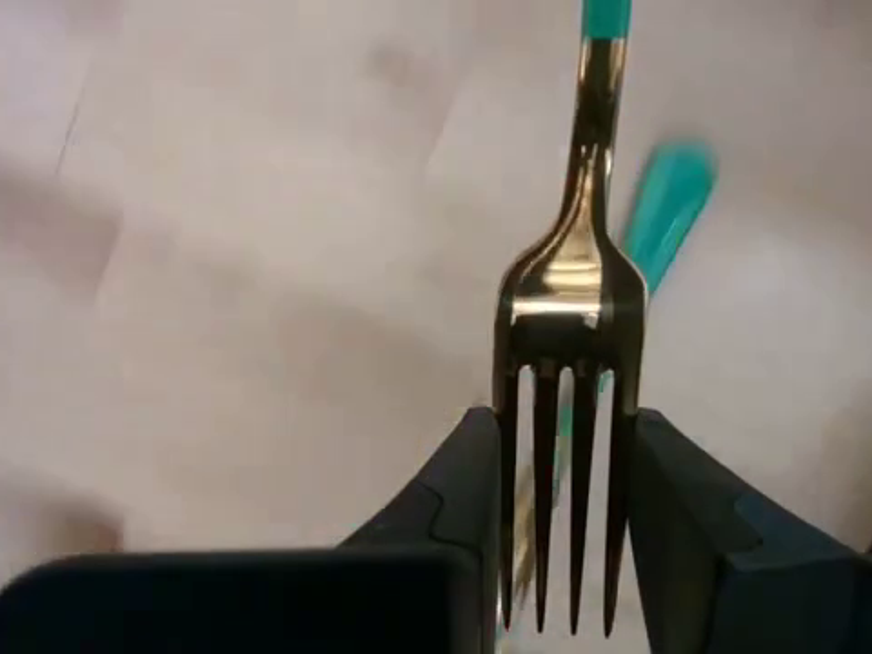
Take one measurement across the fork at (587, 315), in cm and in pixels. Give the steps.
Real size: about 2.3 cm
Edge pixels: (499, 310), (644, 319)
Size in pixels = sqrt((644 - 499)^2 + (319 - 310)^2) = 145 px
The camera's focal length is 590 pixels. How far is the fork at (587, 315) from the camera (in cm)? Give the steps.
Depth = focal length * real size / size in pixels = 590 * 2.3 / 145 = 9.4 cm
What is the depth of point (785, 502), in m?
0.209
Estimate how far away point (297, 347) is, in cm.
18.5
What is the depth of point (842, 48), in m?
0.183
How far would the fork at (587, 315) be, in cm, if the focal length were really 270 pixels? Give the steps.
Depth = focal length * real size / size in pixels = 270 * 2.3 / 145 = 4.3 cm
